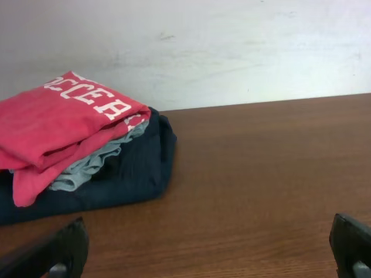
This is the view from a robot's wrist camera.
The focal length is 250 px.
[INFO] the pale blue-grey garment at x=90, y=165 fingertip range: 0.29 meters
